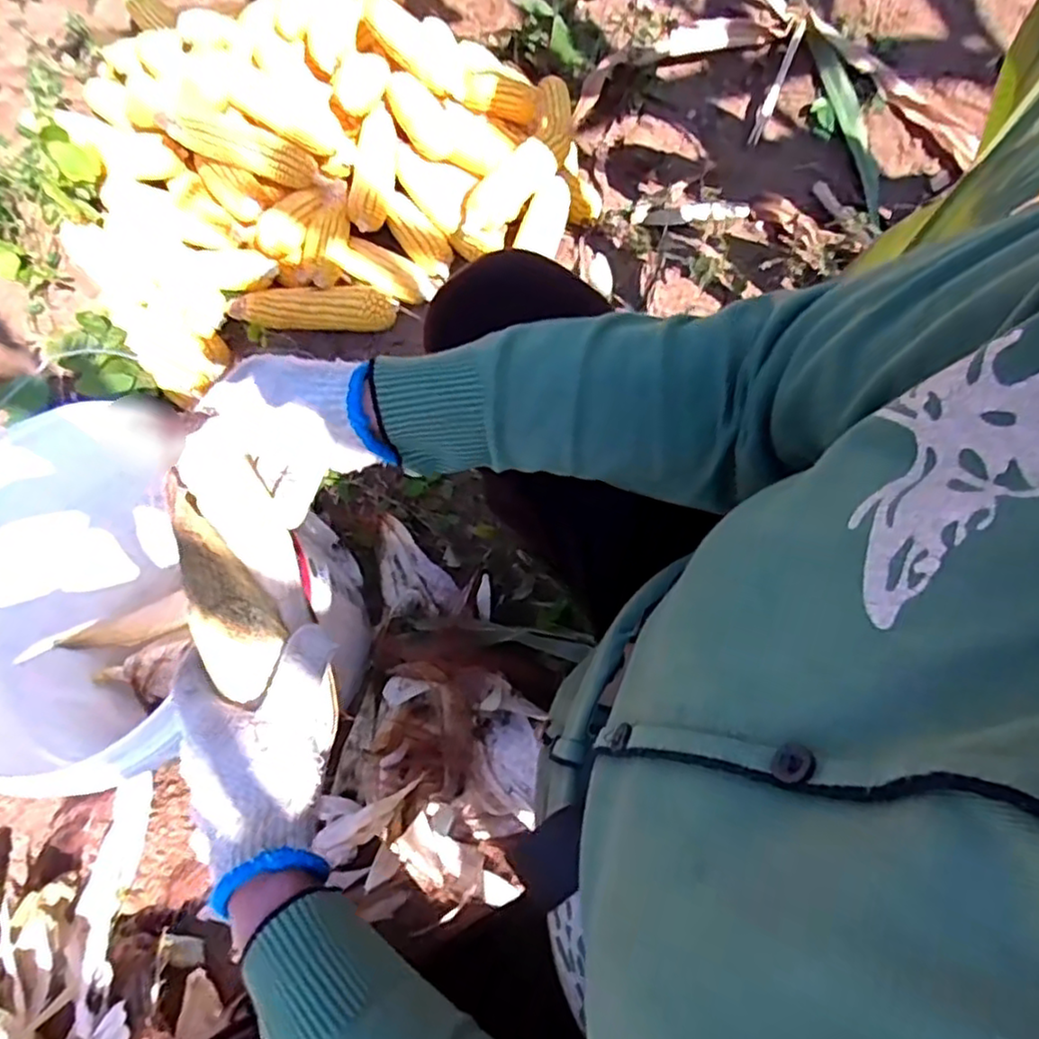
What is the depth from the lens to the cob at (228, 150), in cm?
84.5
